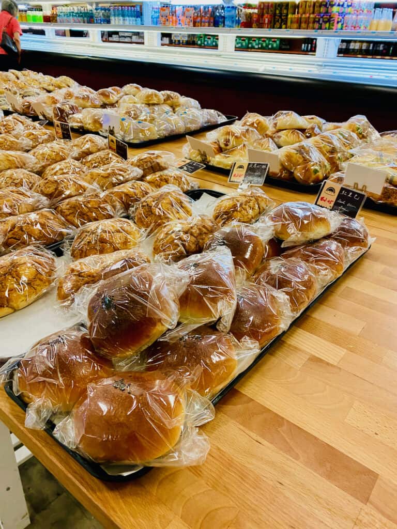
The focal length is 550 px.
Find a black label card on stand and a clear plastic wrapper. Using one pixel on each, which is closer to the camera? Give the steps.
Black label card on stand: pixel (340, 198), depth ≈ 100.4 cm
Clear plastic wrapper: pixel (138, 422), depth ≈ 58.7 cm
Compare the depths: 58.7 < 100.4
Closer to the camera: clear plastic wrapper
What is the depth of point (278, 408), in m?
0.69
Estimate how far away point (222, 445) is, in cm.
64.5
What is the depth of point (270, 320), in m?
0.74
